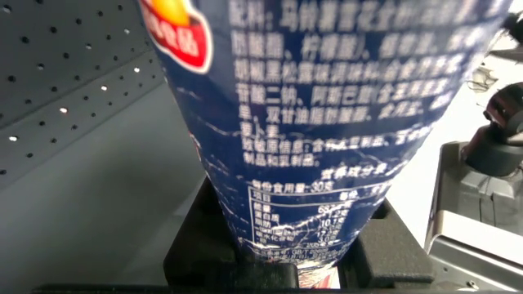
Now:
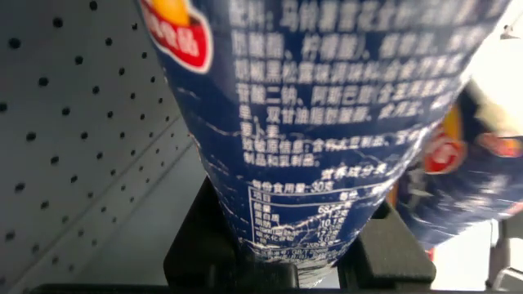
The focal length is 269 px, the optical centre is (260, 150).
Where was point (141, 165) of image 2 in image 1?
[86, 94]
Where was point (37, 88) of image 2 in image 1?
out of view
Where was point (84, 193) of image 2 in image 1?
[22, 98]
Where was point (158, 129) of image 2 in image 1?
[106, 65]
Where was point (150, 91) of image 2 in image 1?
[97, 23]
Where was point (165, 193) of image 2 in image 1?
[108, 128]
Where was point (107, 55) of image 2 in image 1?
out of view
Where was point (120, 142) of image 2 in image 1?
[63, 61]
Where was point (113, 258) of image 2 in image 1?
[46, 172]
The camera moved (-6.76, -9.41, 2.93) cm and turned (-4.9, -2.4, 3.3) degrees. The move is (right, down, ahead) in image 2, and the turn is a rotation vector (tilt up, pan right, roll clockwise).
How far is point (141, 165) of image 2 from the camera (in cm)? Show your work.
In image 1: (86, 94)
Lens distortion: small
With the camera's turn undone = (86, 94) rotated by (4.9, 2.4, -3.3) degrees = (95, 81)
Disparity in y = 81 - 165 = -84 px
Pixels from centre = 81 - 150 = -69 px
Depth = (focal length * move down - pixels from centre * move ahead) / disparity = (269 * (-9.41) - (-69) * 2.93) / (-84) = (-2531.29 - (-202.17)) / (-84) = -2329.12 / (-84) = 27.7 cm
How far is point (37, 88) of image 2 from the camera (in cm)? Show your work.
In image 1: out of view, so can't triangulate
Estimated depth ≈ 16.1 cm
